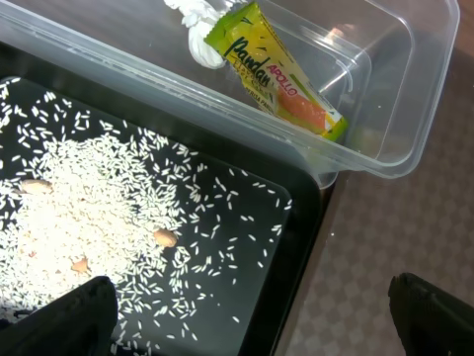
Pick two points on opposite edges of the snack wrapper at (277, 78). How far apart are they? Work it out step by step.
True size ≈ 4.4 cm
Opposite edges: (253, 97), (298, 64)
Size in the image = sqrt((298 - 253)^2 + (97 - 64)^2) = 56 px
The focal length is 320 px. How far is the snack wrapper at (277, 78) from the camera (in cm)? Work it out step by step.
Depth = focal length * true size / size in the image = 320 * 4.4 / 56 = 25.1 cm
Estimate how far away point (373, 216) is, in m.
0.290
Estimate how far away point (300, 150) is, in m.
0.204
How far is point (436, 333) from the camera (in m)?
0.074
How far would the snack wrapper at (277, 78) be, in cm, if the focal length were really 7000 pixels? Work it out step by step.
Depth = focal length * true size / size in the image = 7000 * 4.4 / 56 = 550.0 cm
